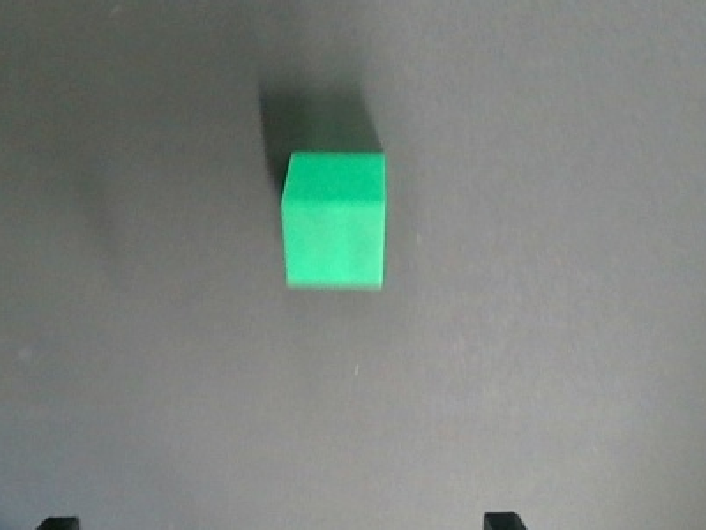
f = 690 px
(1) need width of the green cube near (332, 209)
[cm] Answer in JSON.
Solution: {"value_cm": 3.5}
